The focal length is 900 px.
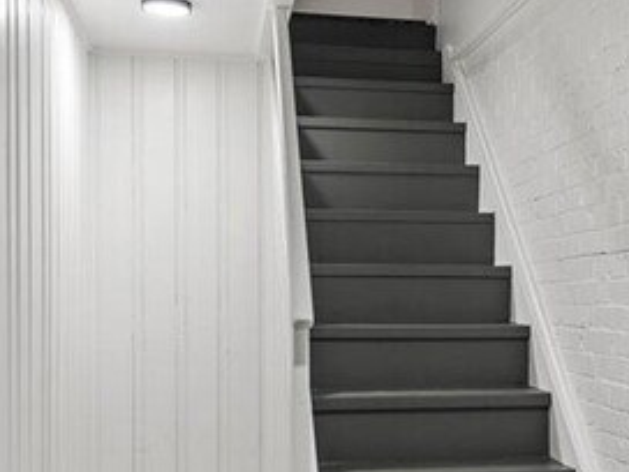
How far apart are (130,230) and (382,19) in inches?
70.0

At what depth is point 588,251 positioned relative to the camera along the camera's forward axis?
2846 mm

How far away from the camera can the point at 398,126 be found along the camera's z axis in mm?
4143

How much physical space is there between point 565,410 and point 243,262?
2024mm

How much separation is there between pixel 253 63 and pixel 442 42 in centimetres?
99

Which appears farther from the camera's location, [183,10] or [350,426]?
[183,10]

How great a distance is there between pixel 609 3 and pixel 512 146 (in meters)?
0.98

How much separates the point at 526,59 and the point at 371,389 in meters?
1.43

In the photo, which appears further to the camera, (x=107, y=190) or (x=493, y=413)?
(x=107, y=190)

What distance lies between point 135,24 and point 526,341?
2.17 meters

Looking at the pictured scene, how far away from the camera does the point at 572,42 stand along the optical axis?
3029 millimetres

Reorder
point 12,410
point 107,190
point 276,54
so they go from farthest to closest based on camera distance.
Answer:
point 107,190
point 276,54
point 12,410

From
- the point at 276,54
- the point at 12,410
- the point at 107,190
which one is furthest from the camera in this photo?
the point at 107,190

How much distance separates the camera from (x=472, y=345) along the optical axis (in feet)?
10.6

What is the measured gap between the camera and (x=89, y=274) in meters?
4.31

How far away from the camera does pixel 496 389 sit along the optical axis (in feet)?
10.2

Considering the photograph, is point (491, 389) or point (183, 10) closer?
point (491, 389)

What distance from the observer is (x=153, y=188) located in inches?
175

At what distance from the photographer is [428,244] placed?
3.69m

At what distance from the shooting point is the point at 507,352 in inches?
127

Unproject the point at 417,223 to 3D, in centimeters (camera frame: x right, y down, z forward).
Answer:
(43, -5, 369)

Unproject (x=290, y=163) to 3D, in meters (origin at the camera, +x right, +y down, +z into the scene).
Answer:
(-0.08, -0.25, 3.18)

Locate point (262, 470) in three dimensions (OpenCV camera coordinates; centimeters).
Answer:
(-25, 115, 436)
